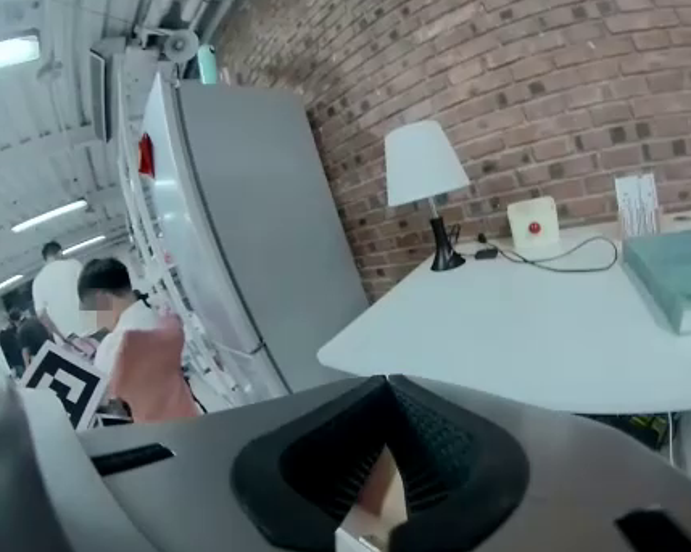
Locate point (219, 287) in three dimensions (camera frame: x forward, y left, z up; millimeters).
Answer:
(639, 336, -33)

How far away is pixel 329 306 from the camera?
0.90 m

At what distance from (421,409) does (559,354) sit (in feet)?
0.78

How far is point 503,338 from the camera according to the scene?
27.0cm

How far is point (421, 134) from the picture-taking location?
0.46m

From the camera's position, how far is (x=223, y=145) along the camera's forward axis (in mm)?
642

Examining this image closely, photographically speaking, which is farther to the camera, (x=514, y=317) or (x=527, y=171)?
(x=527, y=171)

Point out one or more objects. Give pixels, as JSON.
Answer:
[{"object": "brick wall", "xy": [606, 32]}]

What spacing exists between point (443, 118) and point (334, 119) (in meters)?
0.46

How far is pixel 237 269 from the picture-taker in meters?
0.67

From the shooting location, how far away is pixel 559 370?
0.18m

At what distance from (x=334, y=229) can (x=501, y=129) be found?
0.68 metres

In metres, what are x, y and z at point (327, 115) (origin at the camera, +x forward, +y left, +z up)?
(0.876, 0.093, 0.648)

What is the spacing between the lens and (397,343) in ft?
1.21

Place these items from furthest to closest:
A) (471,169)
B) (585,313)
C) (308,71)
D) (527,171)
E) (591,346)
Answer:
(308,71) > (471,169) > (527,171) > (585,313) > (591,346)

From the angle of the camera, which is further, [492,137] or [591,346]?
[492,137]

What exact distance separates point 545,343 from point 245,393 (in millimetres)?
1070

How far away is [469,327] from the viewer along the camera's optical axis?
327 millimetres
